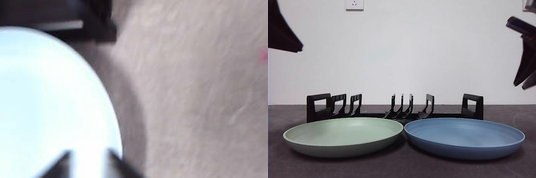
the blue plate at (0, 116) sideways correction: 70 millimeters to the left
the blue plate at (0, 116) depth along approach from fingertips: 132 millimeters
